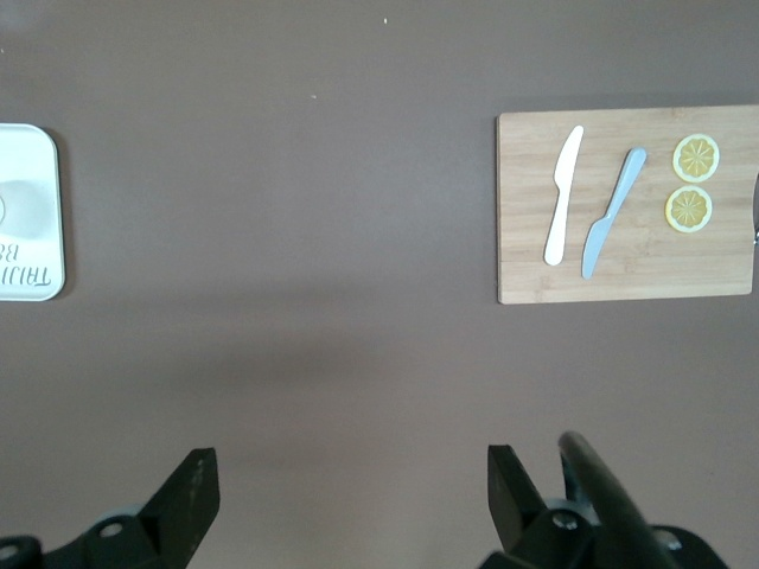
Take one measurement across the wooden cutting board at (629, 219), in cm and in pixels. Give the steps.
Actual size ≈ 23.7 cm
Edges: (625, 109), (632, 297)
Size in pixels = √((632 − 625)² + (297 − 109)²) = 188 px
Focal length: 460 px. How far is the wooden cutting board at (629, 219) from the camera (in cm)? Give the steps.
Distance = focal length × actual size / size in pixels = 460 × 23.7 / 188 = 58.0 cm
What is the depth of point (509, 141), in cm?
56.9
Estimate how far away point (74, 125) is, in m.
0.570
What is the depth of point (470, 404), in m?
0.620
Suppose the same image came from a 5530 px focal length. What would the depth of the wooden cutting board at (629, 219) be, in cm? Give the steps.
Distance = focal length × actual size / size in pixels = 5530 × 23.7 / 188 = 697.1 cm
